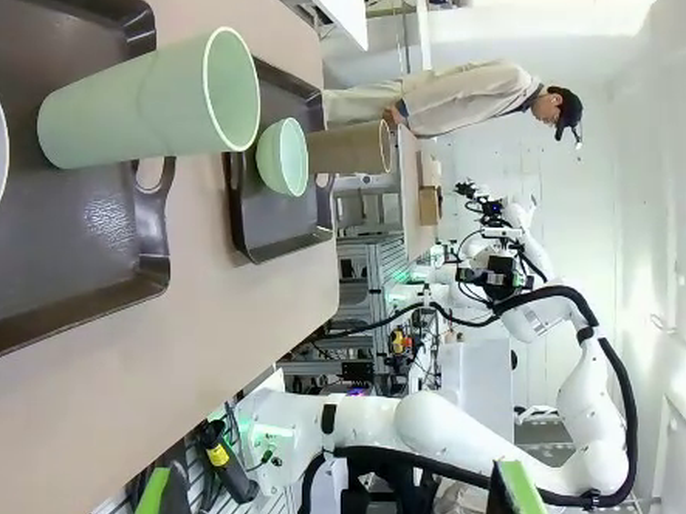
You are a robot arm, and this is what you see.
The camera is separated from the spot at (573, 245) by 490.1 cm.
The camera is separated from the spot at (20, 174) by 37.3 cm.
The camera is separated from the spot at (183, 240) by 61.2 cm.
The camera is separated from the spot at (79, 186) by 43.8 cm.
The camera is separated from the spot at (638, 154) by 420.6 cm.
